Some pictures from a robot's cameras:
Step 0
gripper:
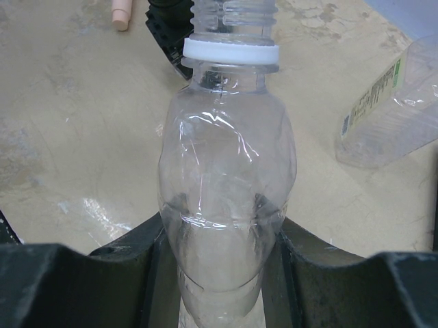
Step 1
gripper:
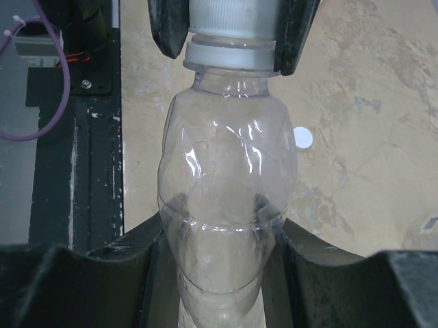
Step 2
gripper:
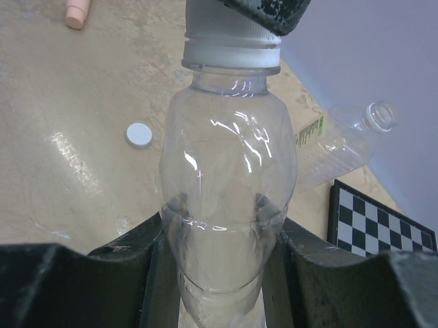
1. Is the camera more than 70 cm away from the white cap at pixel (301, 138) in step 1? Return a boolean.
false
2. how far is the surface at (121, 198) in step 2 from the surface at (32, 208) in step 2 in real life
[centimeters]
10.6
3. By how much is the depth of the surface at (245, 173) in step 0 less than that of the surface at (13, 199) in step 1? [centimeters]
25.6
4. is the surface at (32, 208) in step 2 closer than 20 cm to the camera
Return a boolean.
false
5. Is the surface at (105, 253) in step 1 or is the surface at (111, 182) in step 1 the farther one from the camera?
surface at (111, 182) in step 1
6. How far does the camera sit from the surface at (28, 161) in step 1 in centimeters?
35.7
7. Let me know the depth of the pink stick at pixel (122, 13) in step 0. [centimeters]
44.8
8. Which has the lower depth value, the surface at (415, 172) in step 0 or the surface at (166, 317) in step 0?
surface at (166, 317) in step 0
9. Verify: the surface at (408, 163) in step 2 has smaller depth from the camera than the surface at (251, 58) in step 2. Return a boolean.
false
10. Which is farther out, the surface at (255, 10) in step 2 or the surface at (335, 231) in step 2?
surface at (335, 231) in step 2
